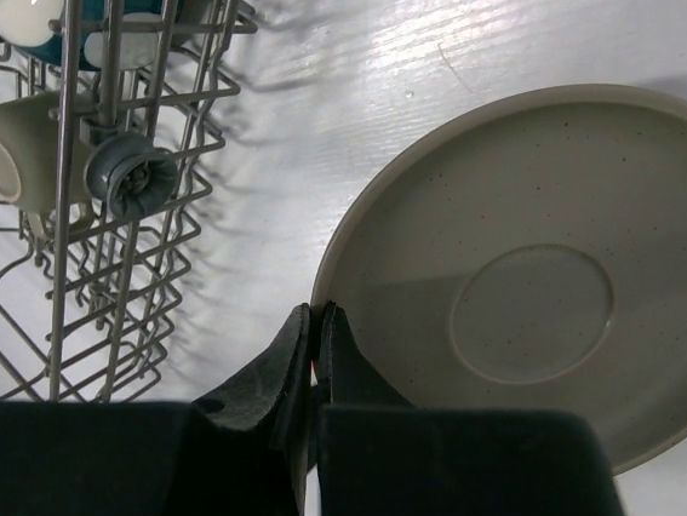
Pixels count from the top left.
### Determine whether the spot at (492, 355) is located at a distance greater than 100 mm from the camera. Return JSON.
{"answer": true}

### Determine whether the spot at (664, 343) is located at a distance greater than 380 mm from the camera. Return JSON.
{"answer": false}

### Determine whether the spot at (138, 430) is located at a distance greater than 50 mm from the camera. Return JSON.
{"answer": false}

